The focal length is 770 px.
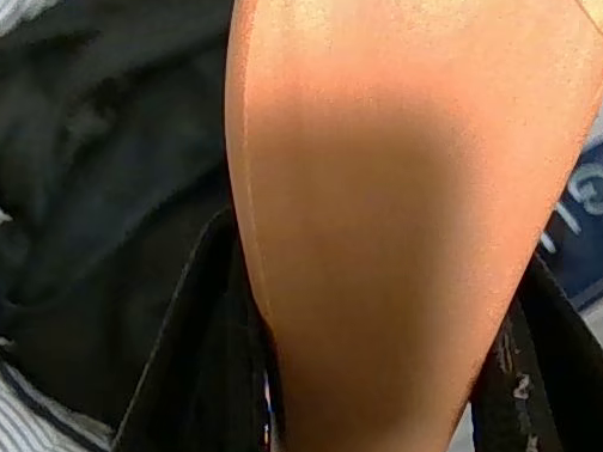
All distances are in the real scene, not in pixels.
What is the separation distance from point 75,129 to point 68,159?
1.4 centimetres

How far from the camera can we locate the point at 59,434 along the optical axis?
0.36m

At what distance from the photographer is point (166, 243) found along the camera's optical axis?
0.33 m

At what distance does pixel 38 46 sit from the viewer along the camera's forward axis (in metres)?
0.36

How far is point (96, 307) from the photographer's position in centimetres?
33.5

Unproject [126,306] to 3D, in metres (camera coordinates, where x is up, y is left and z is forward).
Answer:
(-0.034, 0.074, 0.331)

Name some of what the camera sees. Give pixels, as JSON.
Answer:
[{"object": "smooth brown wooden hanger", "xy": [414, 177]}]

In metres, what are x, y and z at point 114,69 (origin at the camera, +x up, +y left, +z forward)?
(0.070, 0.083, 0.350)

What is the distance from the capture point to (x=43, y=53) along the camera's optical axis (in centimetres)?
35.8

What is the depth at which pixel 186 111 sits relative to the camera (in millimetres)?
348

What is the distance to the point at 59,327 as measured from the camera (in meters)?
0.34

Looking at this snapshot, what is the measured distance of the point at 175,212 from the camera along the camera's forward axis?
337mm
